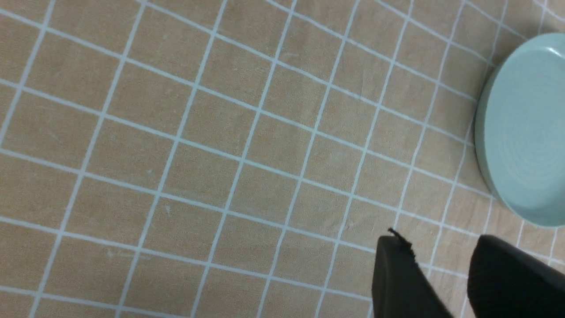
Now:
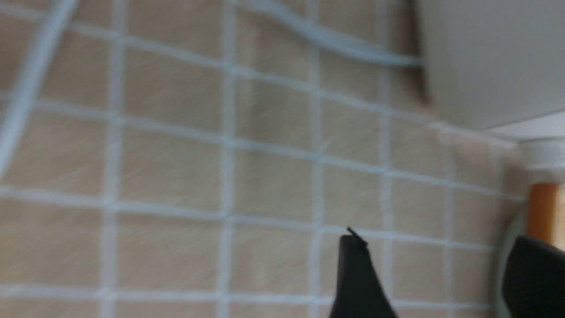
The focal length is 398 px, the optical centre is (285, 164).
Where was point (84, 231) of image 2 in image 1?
out of view
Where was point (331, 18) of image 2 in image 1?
out of view
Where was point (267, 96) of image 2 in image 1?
out of view
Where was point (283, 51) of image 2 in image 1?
out of view
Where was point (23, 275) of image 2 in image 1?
out of view
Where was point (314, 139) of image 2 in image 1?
out of view
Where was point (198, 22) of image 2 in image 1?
out of view
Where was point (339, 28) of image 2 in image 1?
out of view
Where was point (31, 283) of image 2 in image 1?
out of view
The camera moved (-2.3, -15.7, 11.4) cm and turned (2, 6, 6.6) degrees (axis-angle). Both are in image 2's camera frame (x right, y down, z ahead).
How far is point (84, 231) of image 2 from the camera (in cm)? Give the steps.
Same point in image 1: out of view, so can't triangulate
Depth ≈ 15.2 cm
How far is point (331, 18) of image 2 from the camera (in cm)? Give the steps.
Same point in image 1: out of view, so can't triangulate
Depth ≈ 21.7 cm
